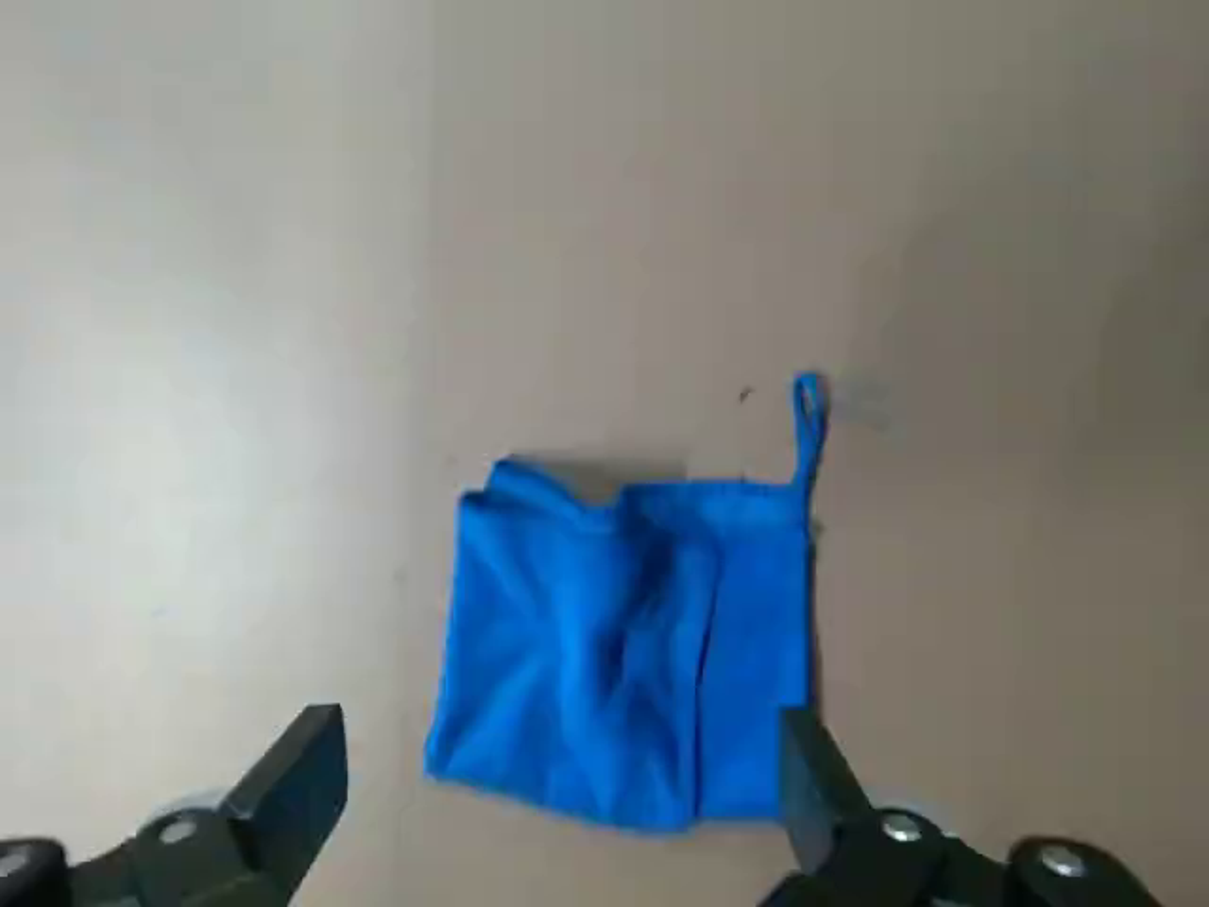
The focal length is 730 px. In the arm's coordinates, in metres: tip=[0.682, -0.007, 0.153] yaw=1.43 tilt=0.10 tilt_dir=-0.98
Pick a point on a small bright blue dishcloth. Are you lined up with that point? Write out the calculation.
Small bright blue dishcloth: at (628, 647)
Spot straight below the gripper: (610, 536)
Gap right in the picture ≈ 0.007 m
Gap up in the picture ≈ -0.047 m
Picture right, in the arm's axes = (cos(yaw), sin(yaw)) = (cos(1.43), sin(1.43)) = (0.140, 0.990)
Picture up, in the arm's axes = (-sin(yaw), cos(yaw)) = (-0.990, 0.140)
Move = gap right × picture right + gap up × picture up = 0.007 × (0.140, 0.990) + (-0.047) × (-0.990, 0.140) = (0.048, 0.000) m
New position = tip + move = (0.682, -0.007) + (0.048, 0.000) = (0.730, -0.007) m
Length of the move = √(0.048² + 0.000²) = 0.048 m
Lined up (within 0.02 m)? 0.048 ≥ 0.02, so no
